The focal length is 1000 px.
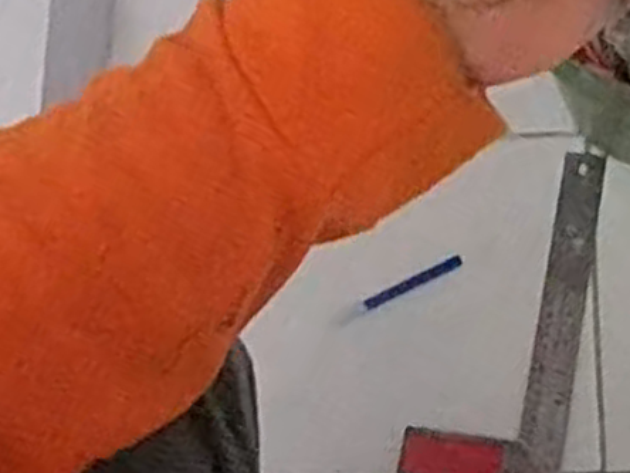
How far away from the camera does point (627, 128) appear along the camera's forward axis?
82.7cm

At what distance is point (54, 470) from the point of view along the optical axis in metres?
0.32

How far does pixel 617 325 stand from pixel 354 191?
0.52 m

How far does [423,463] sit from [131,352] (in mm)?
461

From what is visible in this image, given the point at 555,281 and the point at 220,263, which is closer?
the point at 220,263

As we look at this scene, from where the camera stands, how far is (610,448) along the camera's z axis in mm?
732

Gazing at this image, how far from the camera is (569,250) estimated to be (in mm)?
800

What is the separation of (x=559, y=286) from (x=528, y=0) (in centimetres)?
52.9

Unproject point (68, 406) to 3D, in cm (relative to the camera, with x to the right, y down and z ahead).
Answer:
(-7.2, 5.2, 32.0)

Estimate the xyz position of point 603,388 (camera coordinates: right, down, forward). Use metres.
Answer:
(0.227, 0.118, 0.756)

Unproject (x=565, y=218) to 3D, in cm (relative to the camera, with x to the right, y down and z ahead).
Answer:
(20.8, -1.7, 81.3)

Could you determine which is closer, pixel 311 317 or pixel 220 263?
pixel 220 263

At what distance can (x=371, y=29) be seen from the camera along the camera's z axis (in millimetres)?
290

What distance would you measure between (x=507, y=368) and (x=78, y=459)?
511 mm

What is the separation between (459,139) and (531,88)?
0.55 metres

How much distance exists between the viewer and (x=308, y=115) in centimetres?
29.5

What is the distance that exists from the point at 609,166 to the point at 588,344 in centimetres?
16.4

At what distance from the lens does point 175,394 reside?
34.0 cm

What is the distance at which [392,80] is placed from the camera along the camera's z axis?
11.62 inches

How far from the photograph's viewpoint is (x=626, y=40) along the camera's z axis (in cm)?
79.1
